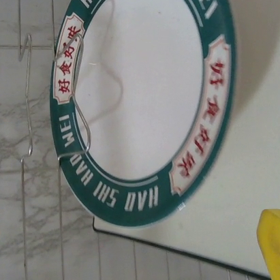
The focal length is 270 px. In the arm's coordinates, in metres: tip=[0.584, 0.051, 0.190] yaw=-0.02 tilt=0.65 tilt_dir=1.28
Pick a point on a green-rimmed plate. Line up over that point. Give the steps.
Green-rimmed plate: pixel (142, 89)
Where the gripper would land: (99, 197)
Offset right in the picture ~ 0.023 m
Offset up in the picture ~ 0.068 m
Picture right, in the arm's axes = (cos(yaw), sin(yaw)) = (cos(-0.02), sin(-0.02)) = (1.000, -0.020)
Picture up, in the arm's axes = (-sin(yaw), cos(yaw)) = (0.020, 1.000)
Move = offset right * picture right + offset up * picture up = 0.023 * (1.000, -0.020) + 0.068 * (0.020, 1.000) = (0.024, 0.068) m
New position = tip + move = (0.584, 0.051) + (0.024, 0.068) = (0.608, 0.119) m
Distance to move = sqrt(0.024**2 + 0.068**2) = 0.072 m
Lined up already (within 0.02 m)? 0.072 >= 0.02, so no
